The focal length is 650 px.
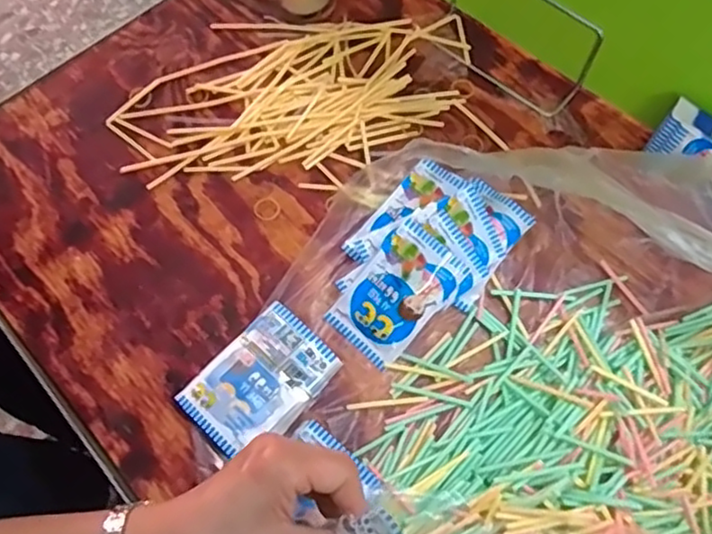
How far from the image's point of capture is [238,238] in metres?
0.552

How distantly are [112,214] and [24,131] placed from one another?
0.409 feet

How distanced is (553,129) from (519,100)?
0.040 m

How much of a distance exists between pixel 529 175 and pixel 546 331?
122 millimetres

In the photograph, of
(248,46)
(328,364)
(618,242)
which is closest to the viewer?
(328,364)

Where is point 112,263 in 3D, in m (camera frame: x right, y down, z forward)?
(-0.202, -0.003, 0.540)

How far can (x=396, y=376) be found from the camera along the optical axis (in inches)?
19.70

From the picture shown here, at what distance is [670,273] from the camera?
52.7 cm

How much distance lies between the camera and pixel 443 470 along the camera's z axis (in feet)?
1.515

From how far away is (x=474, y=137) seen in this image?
0.584 m

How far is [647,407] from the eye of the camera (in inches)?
18.23

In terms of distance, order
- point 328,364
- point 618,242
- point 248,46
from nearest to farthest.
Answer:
point 328,364
point 618,242
point 248,46

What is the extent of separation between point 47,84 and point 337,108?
10.84 inches

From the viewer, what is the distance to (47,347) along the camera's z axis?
1.720ft

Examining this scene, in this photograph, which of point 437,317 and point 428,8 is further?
point 428,8

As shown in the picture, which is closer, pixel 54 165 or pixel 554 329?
pixel 554 329

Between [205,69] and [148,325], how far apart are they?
248 millimetres

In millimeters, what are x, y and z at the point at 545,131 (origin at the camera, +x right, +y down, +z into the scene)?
(171, -122, 589)

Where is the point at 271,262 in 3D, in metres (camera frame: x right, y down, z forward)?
(-0.070, -0.004, 0.541)

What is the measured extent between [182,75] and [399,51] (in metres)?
0.203

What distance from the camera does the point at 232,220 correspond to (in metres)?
0.560

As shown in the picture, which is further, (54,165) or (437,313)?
(54,165)

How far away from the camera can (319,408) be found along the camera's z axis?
49.1 cm
